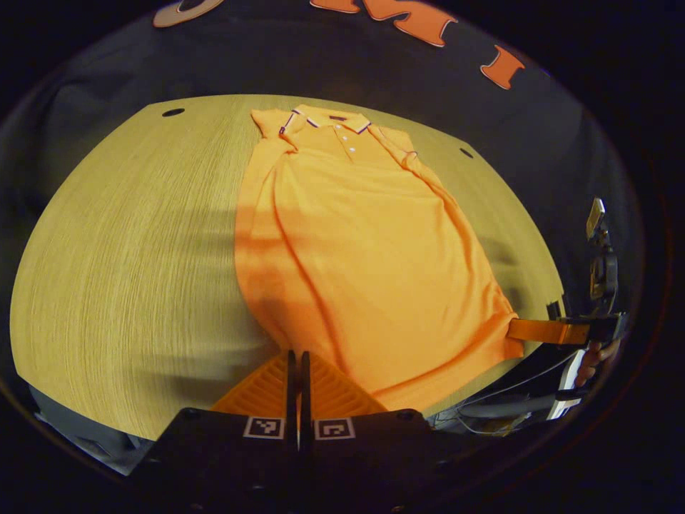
Operator: Which is farther out, the point at (248, 178) or the point at (459, 164)?
Robot: The point at (459, 164).
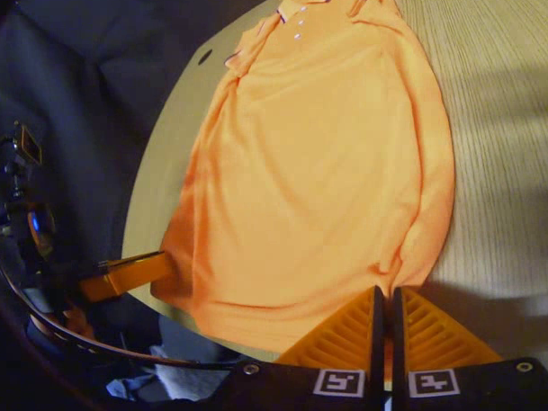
Operator: Which is farther out, the point at (220, 96) or the point at (281, 0)?
Robot: The point at (281, 0).
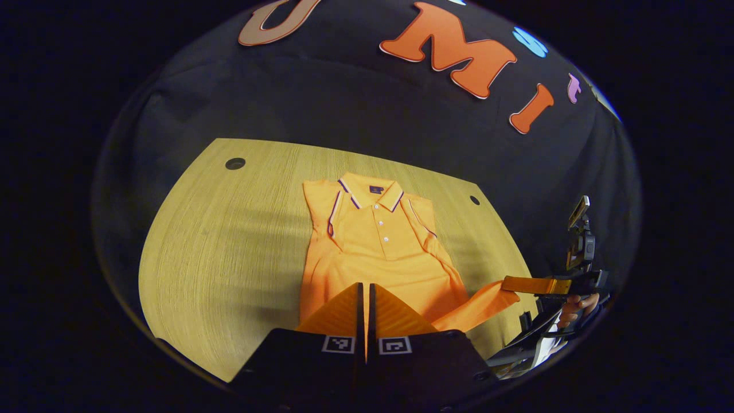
Operator: Which is farther out, the point at (494, 271) or the point at (272, 215)?
Robot: The point at (494, 271).
